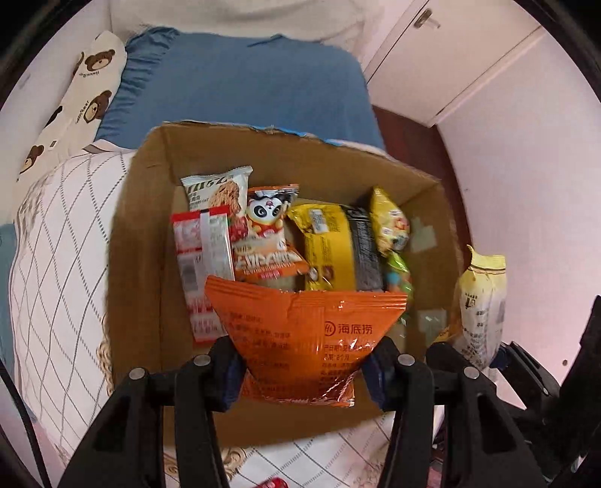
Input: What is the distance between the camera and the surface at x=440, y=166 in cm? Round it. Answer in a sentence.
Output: The depth of the surface at x=440, y=166 is 171 centimetres.
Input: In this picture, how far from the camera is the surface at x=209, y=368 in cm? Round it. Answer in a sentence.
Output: The surface at x=209, y=368 appears at a camera distance of 7 centimetres.
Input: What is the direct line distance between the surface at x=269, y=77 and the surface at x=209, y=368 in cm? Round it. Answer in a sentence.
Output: The 3D distance between the surface at x=269, y=77 and the surface at x=209, y=368 comes to 110 centimetres.
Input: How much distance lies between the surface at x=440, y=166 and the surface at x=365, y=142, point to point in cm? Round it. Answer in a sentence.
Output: The distance separating the surface at x=440, y=166 and the surface at x=365, y=142 is roughly 137 centimetres.
